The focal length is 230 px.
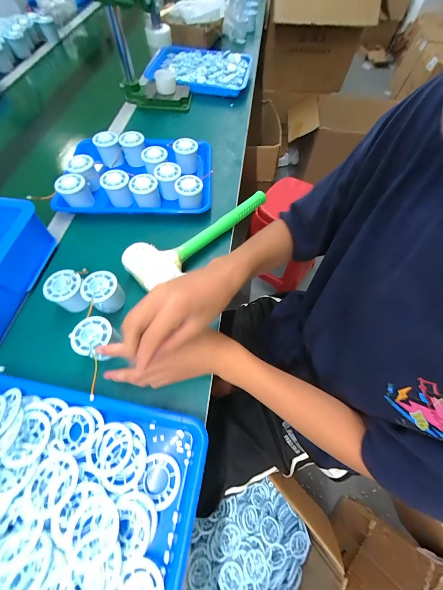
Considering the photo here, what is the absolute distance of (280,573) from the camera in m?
0.600

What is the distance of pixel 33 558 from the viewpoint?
24.6cm

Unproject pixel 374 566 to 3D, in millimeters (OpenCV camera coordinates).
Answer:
(370, 659, 565)

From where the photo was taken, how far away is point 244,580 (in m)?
0.569

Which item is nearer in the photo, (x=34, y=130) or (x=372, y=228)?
(x=372, y=228)

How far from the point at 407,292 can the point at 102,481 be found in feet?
1.330

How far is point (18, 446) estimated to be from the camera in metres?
0.297

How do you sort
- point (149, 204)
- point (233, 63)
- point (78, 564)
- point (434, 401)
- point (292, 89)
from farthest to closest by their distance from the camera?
point (292, 89) → point (233, 63) → point (149, 204) → point (78, 564) → point (434, 401)

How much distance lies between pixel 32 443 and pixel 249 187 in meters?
1.303

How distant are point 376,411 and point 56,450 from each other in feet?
1.303

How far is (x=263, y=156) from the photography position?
1.146 metres

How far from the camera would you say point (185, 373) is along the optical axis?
337 mm

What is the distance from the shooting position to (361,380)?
0.298 meters

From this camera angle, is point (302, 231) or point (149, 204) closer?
point (302, 231)

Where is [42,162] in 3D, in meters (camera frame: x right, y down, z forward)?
(-0.700, -0.518, 0.912)

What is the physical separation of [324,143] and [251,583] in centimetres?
178.4

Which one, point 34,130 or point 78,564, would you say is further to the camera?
point 34,130

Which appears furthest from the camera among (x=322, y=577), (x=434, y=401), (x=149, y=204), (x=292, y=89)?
(x=292, y=89)

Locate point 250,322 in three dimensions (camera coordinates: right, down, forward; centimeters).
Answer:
(7.0, 6.6, 55.9)

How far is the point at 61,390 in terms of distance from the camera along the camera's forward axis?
1.058ft

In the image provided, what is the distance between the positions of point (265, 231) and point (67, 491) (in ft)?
1.439

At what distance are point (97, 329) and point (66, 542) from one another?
0.790 feet

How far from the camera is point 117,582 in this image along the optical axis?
0.815 feet
